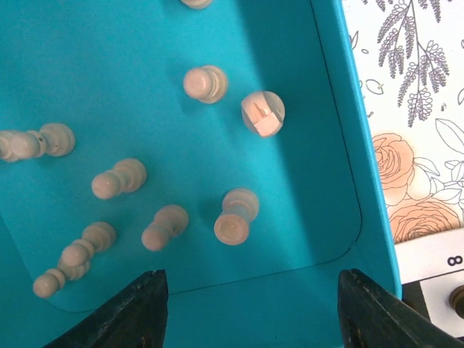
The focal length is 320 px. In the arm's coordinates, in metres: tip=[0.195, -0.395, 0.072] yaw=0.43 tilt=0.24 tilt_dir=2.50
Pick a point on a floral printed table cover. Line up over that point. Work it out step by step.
Floral printed table cover: at (450, 83)
Where the gripper would land: (266, 216)
Offset right in the image ≈ 0.079 m
Offset up in the image ≈ 0.060 m
Image right, in the arm's axes = (cos(yaw), sin(yaw)) = (cos(0.43), sin(0.43)) = (0.909, 0.417)
Image up, in the arm's axes = (-sin(yaw), cos(yaw)) = (-0.417, 0.909)
Move = offset right × image right + offset up × image up = 0.079 × (0.909, 0.417) + 0.060 × (-0.417, 0.909) = (0.047, 0.087) m
Target = tip + move = (0.195, -0.395) + (0.047, 0.087) = (0.242, -0.308) m
Length of the move = √(0.047² + 0.087²) = 0.099 m
Lined up already (within 0.02 m)? 0.099 ≥ 0.02, so no
